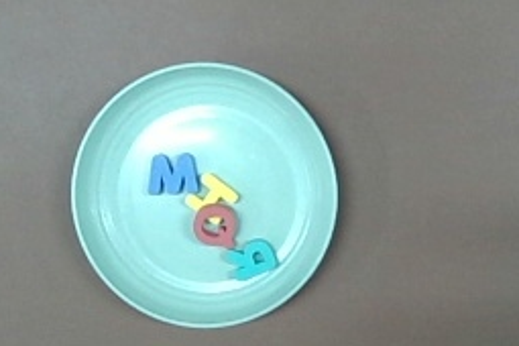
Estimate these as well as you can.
true width of the mint green plate (meters)	0.199
the mint green plate z distance from camera (meters)	0.606
the blue letter located at (171, 180) camera distance (meters)	0.605
